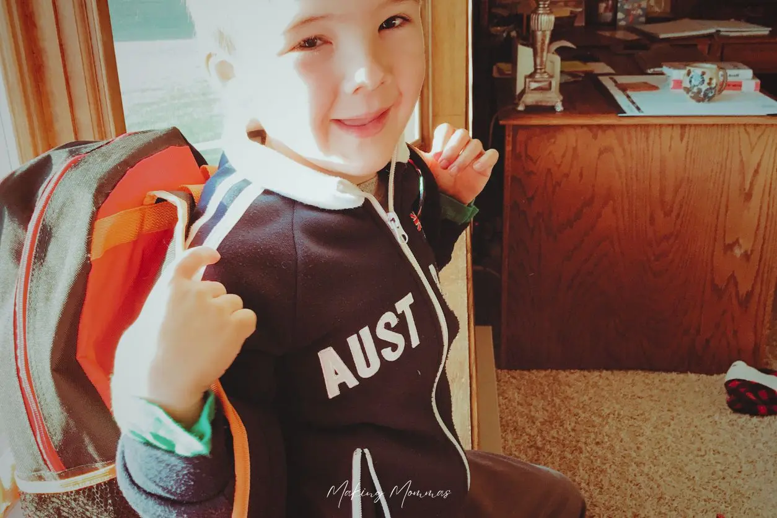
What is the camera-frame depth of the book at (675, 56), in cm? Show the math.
Opposite edges: (637, 63), (700, 51)
Actual size parallel to the image plane ≈ 21.1 cm
Size in the image = √((700 − 637)² + (63 − 51)²) = 64 px
Focal length ≈ 680 px
Distance from the camera = focal length × actual size ÷ size in the image = 680 × 21.1 ÷ 64 = 224.2 cm
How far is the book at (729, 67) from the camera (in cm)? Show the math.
Opposite edges: (661, 71), (752, 71)
Actual size parallel to the image plane ≈ 23.6 cm
Size in the image = 752 − 661 = 91 px
Distance from the camera = focal length × actual size ÷ size in the image = 680 × 23.6 ÷ 91 = 176.4 cm
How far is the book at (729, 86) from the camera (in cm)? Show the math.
Opposite edges: (669, 84), (760, 84)
Actual size parallel to the image plane ≈ 23.3 cm
Size in the image = 760 − 669 = 91 px
Distance from the camera = focal length × actual size ÷ size in the image = 680 × 23.3 ÷ 91 = 174.1 cm
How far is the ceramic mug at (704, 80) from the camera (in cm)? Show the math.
Opposite edges: (682, 81), (727, 81)
Actual size parallel to the image plane ≈ 10.7 cm
Size in the image = 727 − 682 = 45 px
Distance from the camera = focal length × actual size ÷ size in the image = 680 × 10.7 ÷ 45 = 161.7 cm
